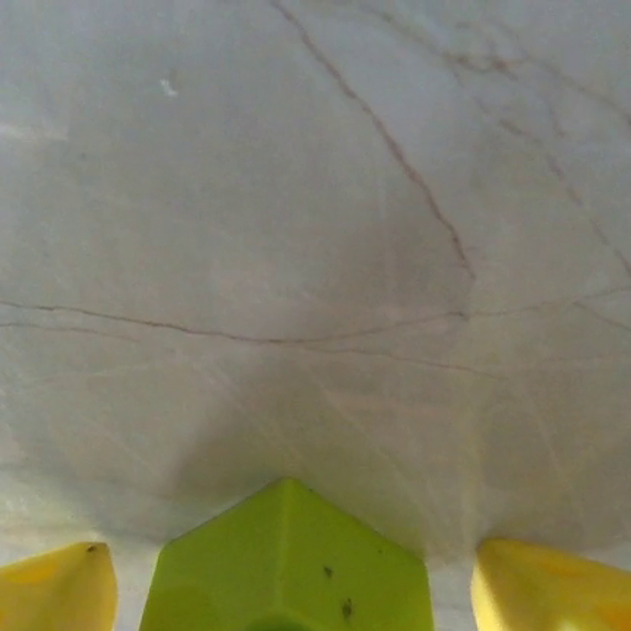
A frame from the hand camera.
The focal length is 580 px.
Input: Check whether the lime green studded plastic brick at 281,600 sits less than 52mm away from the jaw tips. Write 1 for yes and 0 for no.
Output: 1
